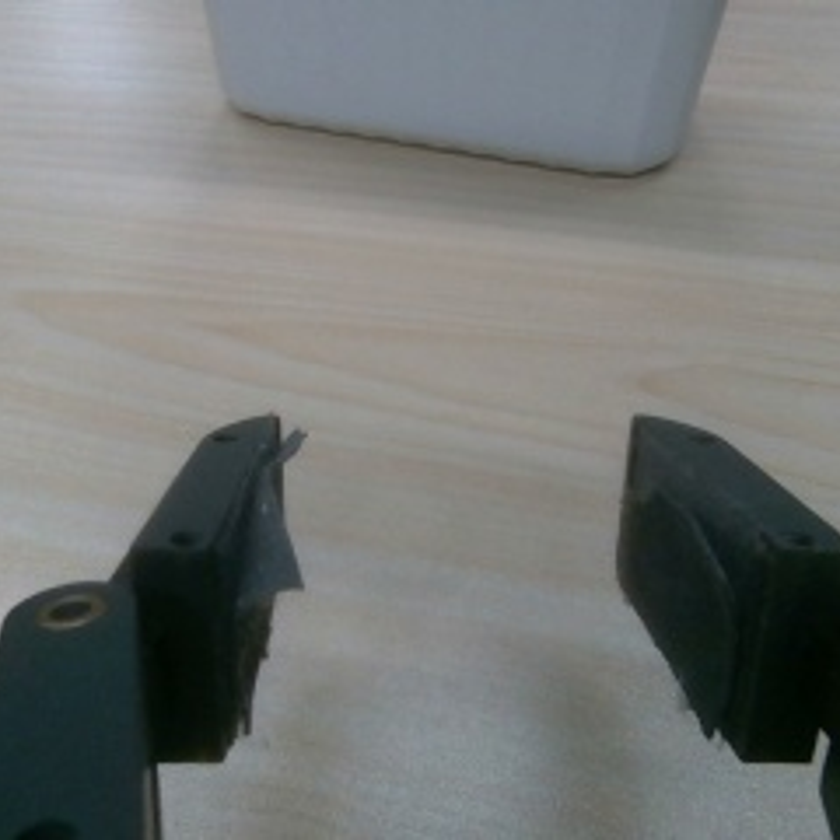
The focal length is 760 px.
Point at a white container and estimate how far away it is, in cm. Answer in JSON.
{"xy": [551, 82], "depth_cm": 20.1}
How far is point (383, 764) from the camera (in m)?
0.114
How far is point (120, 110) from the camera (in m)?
0.252
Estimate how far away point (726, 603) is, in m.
0.071
